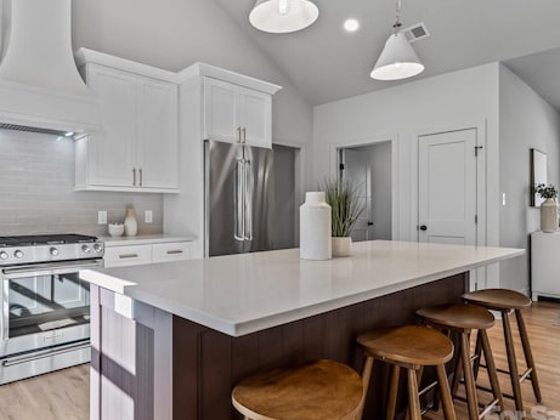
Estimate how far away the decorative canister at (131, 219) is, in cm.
391.2
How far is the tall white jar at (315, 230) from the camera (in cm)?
194.0
